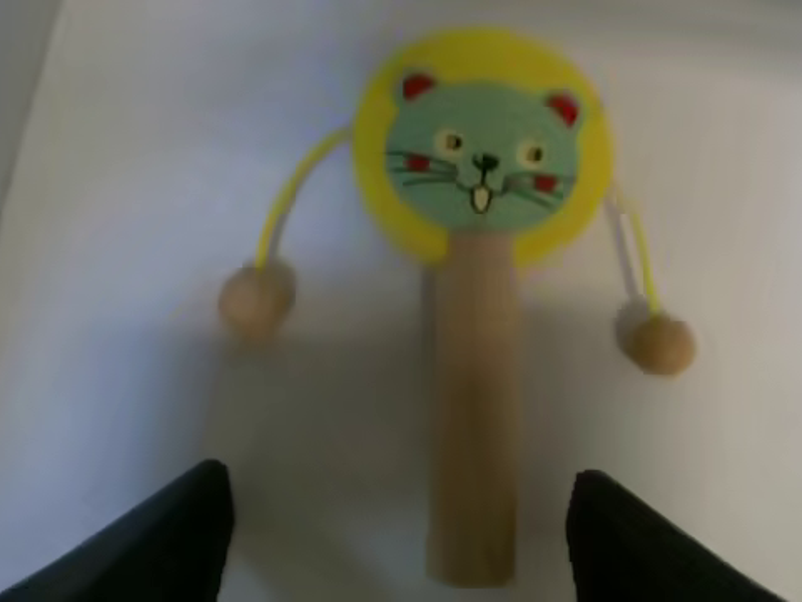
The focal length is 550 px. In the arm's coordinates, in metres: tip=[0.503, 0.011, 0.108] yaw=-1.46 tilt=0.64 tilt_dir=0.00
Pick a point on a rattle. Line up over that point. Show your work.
Rattle: pixel (473, 301)
Where the gripper would land: (400, 472)
Offset right in the picture ≈ 0.011 m
Offset up in the picture ≈ 0.031 m
Picture right, in the arm's axes = (cos(yaw), sin(yaw)) = (cos(-1.46), sin(-1.46)) = (0.111, -0.994)
Picture up, in the arm's axes = (-sin(yaw), cos(yaw)) = (0.994, 0.111)
Move = offset right · picture right + offset up · picture up = 0.011 · (0.111, -0.994) + 0.031 · (0.994, 0.111) = (0.032, -0.007) m
New position = tip + move = (0.503, 0.011) + (0.032, -0.007) = (0.535, 0.004) m
Distance to move = √(0.032² + (-0.007)²) = 0.033 m
Lined up to begin with (within 0.02 m)? 0.033 ≥ 0.02, so no
